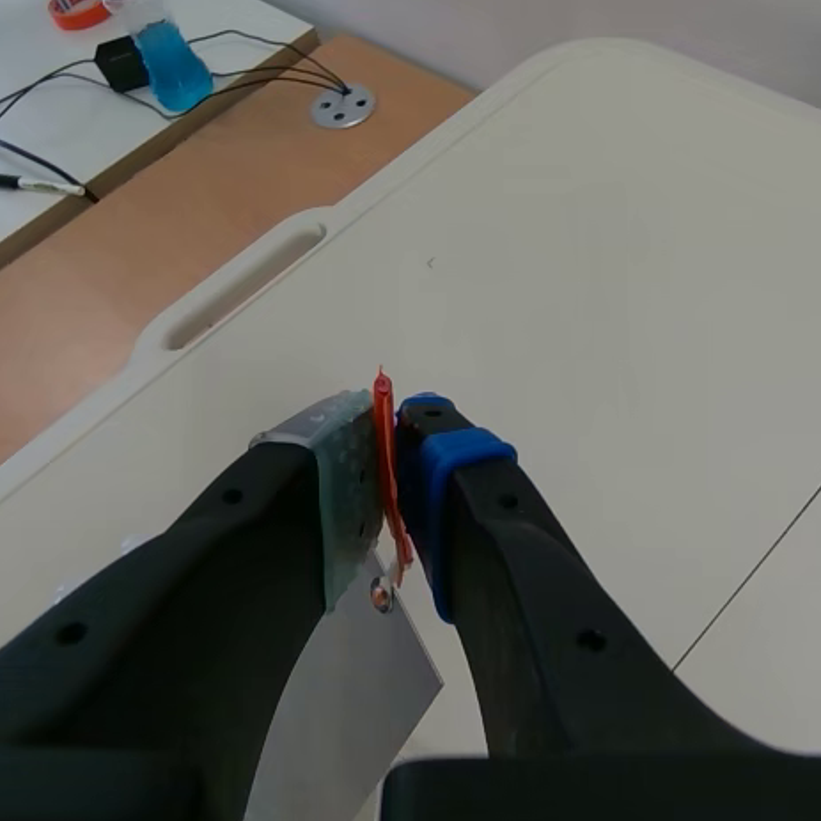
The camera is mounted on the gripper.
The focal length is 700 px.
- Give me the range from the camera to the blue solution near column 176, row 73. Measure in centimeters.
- 79.4 centimeters or so.
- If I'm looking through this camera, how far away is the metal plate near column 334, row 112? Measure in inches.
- 30.9 inches.
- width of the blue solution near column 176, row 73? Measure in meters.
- Something like 0.062 meters.
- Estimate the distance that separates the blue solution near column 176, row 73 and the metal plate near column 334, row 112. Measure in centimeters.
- About 19.2 centimeters apart.
